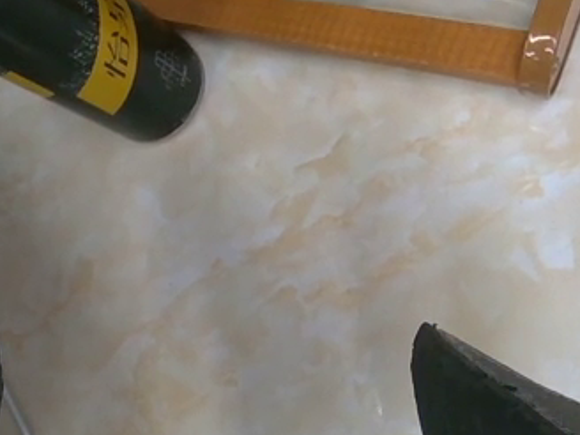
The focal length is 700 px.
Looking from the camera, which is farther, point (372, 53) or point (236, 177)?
point (236, 177)

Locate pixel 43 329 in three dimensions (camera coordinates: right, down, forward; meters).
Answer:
(-0.128, 0.058, 0.348)

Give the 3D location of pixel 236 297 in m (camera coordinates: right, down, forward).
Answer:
(-0.025, 0.037, 0.313)

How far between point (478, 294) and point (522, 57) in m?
0.090

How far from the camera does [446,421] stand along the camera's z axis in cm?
12.7

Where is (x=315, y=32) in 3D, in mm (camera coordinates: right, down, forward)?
(10, -78, 301)

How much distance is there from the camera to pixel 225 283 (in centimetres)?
31.7

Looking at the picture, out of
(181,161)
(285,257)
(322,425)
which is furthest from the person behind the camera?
(181,161)

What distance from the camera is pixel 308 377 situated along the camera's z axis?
0.963ft

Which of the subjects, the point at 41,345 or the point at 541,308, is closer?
the point at 541,308

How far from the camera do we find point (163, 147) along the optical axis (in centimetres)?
34.4

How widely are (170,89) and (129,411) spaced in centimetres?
15.2

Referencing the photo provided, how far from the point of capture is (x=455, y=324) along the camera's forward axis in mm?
277

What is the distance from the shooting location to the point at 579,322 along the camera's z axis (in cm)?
26.2

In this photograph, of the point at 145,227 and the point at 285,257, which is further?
the point at 145,227

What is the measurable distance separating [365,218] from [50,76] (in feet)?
0.460

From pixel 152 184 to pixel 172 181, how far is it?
0.011m

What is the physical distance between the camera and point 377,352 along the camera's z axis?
0.285 meters

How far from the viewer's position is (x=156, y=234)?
0.335 m

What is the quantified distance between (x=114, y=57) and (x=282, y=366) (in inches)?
5.77

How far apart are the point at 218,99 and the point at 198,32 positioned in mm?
39

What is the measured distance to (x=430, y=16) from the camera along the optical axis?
28.3 centimetres

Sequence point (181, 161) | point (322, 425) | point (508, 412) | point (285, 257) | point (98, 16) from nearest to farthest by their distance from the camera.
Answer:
point (508, 412)
point (98, 16)
point (322, 425)
point (285, 257)
point (181, 161)
